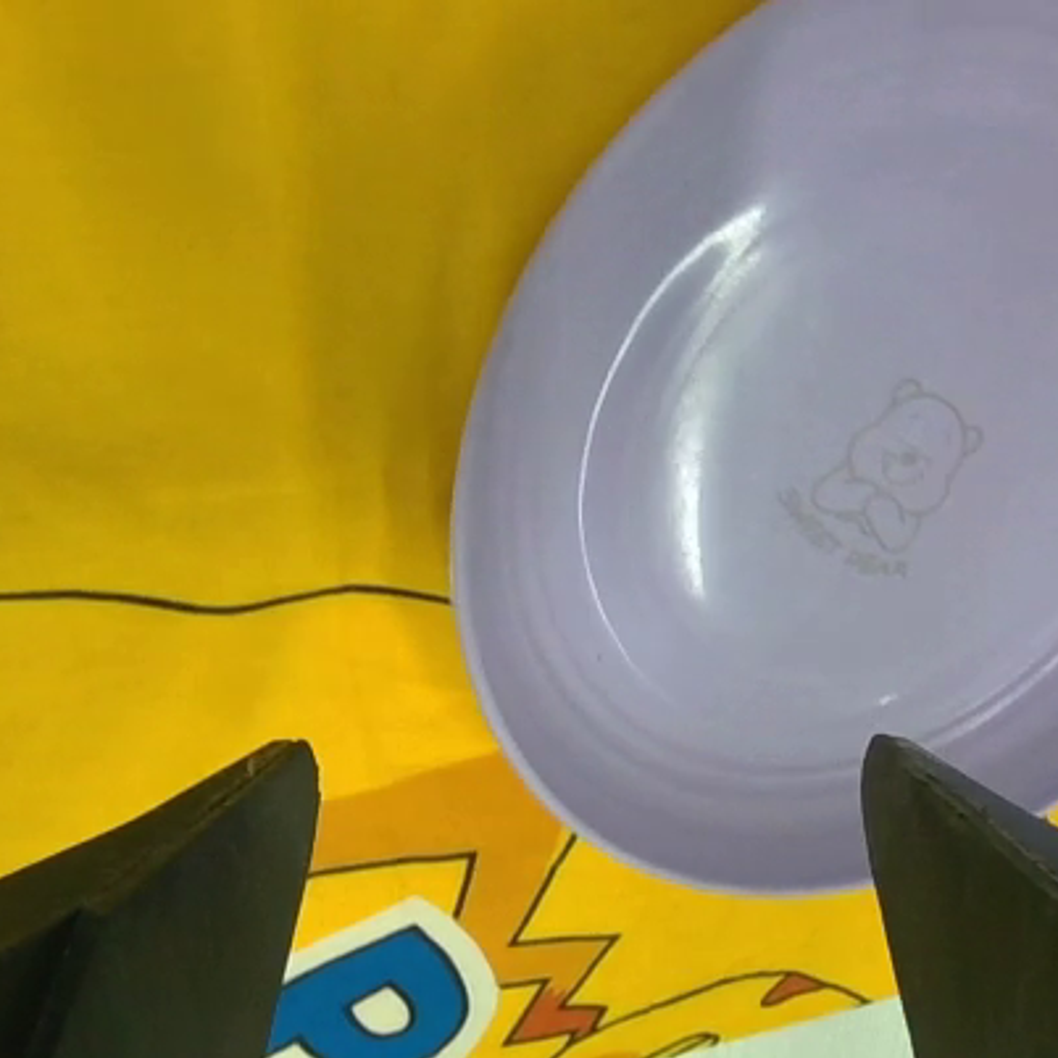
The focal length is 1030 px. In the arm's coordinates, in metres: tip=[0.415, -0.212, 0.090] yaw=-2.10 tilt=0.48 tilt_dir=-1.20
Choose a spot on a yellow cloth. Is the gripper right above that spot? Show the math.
Yellow cloth: pixel (111, 290)
Where the gripper would land: (505, 612)
Error right in the image ≈ -0.057 m
Error up in the image ≈ 0.060 m
Image right, in the arm's axes = (cos(yaw), sin(yaw)) = (cos(-2.10), sin(-2.10)) = (-0.505, -0.863)
Image up, in the arm's axes = (-sin(yaw), cos(yaw)) = (0.863, -0.505)
Move = error right × image right + error up × image up = -0.057 × (-0.505, -0.863) + 0.060 × (0.863, -0.505) = (0.081, 0.019) m
New position = tip + move = (0.415, -0.212) + (0.081, 0.019) = (0.496, -0.193) m
Length of the move = √(0.081² + 0.019²) = 0.083 m
Lined up (within 0.02 m)? 0.083 ≥ 0.02, so no
